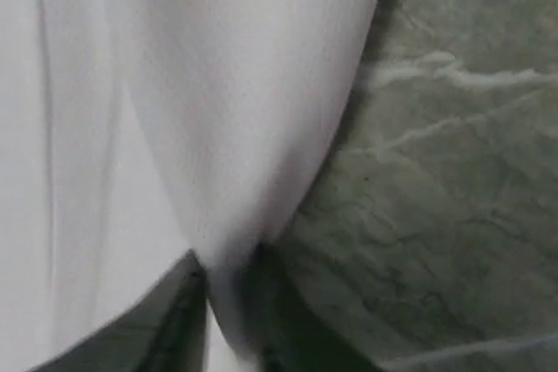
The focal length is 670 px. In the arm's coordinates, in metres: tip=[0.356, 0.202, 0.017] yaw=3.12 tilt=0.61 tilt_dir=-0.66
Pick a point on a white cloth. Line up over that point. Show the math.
White cloth: at (31, 27)
Going straight down, the gripper lands at: (229, 263)
Offset right in the picture ≈ -0.052 m
Offset up in the picture ≈ 0.046 m
Picture right, in the arm's axes = (cos(yaw), sin(yaw)) = (cos(3.12), sin(3.12)) = (-1.000, 0.022)
Picture up, in the arm's axes = (-sin(yaw), cos(yaw)) = (-0.022, -1.000)
Move = offset right · picture right + offset up · picture up = -0.052 · (-1.000, 0.022) + 0.046 · (-0.022, -1.000) = (0.051, -0.047) m
New position = tip + move = (0.356, 0.202) + (0.051, -0.047) = (0.407, 0.155) m
Distance to move = √(0.051² + (-0.047)²) = 0.069 m
Lined up already (within 0.02 m)? 0.069 ≥ 0.02, so no
